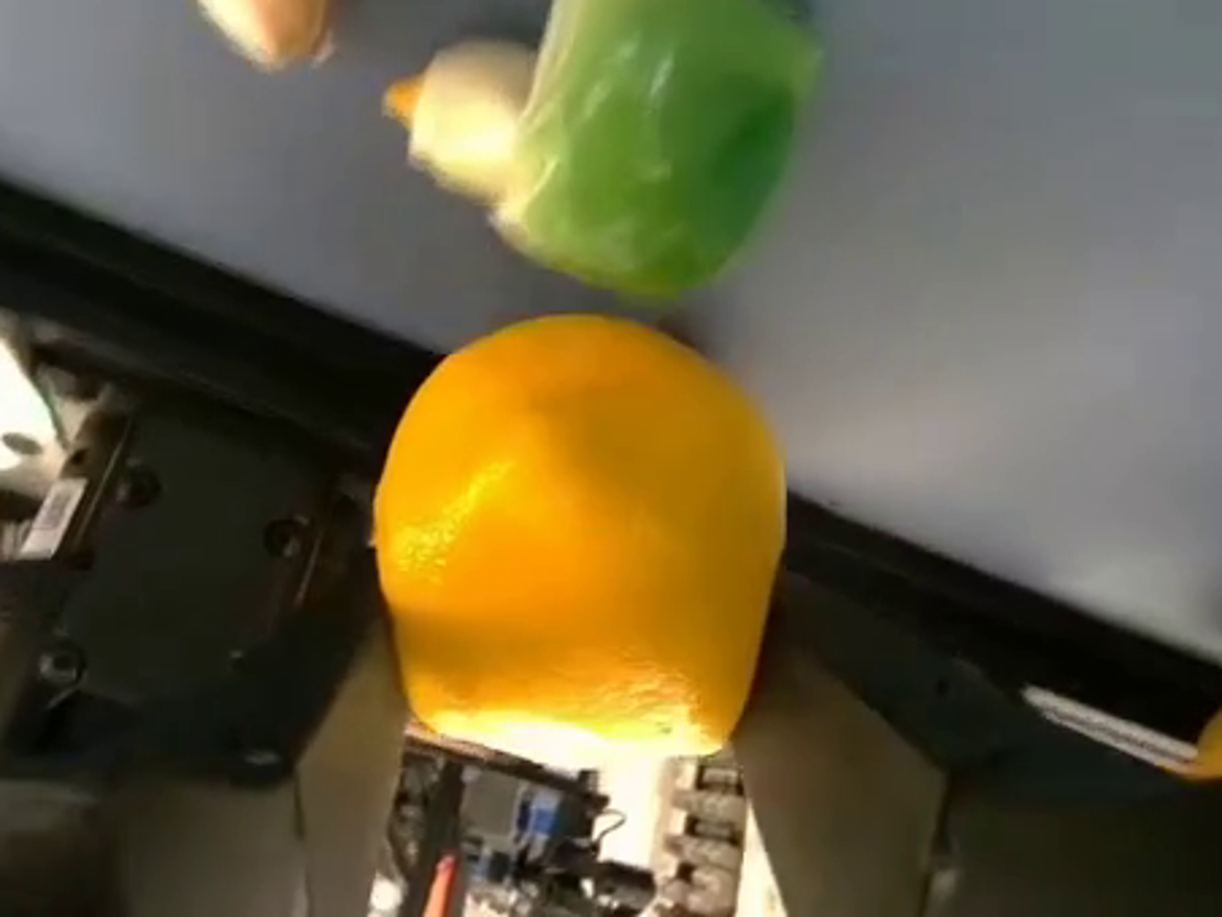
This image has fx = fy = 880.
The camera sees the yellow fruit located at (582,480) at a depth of 8.1 centimetres.
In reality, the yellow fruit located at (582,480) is 4.2 centimetres wide.
